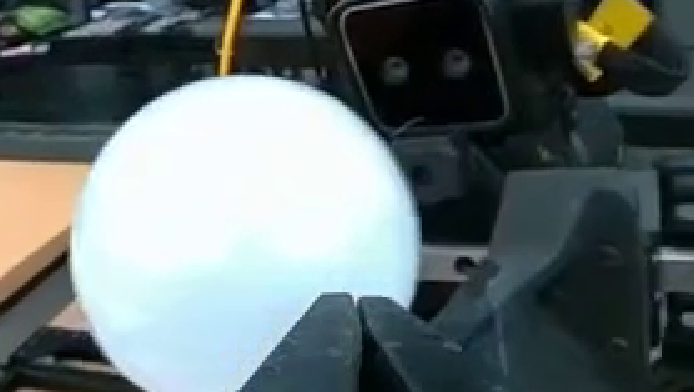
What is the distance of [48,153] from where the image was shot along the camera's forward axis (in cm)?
329.7

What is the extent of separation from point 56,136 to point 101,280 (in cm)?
346.1

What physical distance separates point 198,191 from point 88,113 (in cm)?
351.5

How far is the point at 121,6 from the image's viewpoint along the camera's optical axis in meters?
2.403

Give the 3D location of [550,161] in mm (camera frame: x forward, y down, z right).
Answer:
(234, -10, 57)

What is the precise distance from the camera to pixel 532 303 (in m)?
0.176

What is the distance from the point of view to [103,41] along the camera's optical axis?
6.854 feet

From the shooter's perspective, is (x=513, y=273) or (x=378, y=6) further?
(x=378, y=6)

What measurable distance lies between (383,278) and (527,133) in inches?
4.30

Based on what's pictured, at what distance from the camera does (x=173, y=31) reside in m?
2.070

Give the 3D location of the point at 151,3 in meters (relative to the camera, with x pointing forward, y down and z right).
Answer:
(2.407, -0.584, -0.599)

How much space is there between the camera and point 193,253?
0.426 ft

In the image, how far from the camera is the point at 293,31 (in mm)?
1003

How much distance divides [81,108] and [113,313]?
3523mm

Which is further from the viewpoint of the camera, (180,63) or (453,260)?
(180,63)

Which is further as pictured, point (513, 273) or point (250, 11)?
point (250, 11)

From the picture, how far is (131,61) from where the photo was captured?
6.851 feet

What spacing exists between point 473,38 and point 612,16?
0.234ft

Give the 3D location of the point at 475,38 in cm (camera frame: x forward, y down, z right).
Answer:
(21.5, -4.1, 3.3)

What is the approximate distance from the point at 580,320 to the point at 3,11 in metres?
2.519

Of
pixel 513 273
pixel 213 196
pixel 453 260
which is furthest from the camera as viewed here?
pixel 453 260

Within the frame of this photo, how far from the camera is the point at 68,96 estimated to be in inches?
135.08

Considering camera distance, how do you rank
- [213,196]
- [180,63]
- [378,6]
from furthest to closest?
1. [180,63]
2. [378,6]
3. [213,196]
